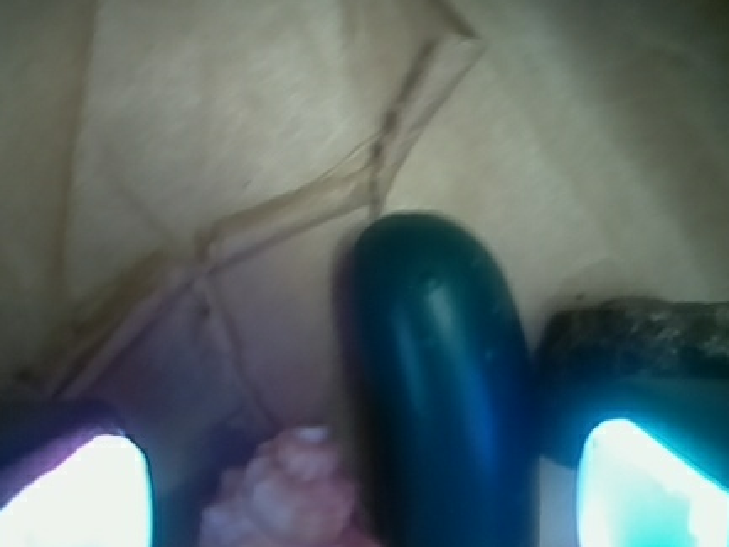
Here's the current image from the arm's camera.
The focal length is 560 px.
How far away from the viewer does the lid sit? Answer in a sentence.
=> I can't tell, because I don't see any lid.
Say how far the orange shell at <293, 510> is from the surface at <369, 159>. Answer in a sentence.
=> I'd say 5.0 cm.
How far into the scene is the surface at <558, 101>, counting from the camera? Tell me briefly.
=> Roughly 8.8 cm from the viewpoint.
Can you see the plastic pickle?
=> yes
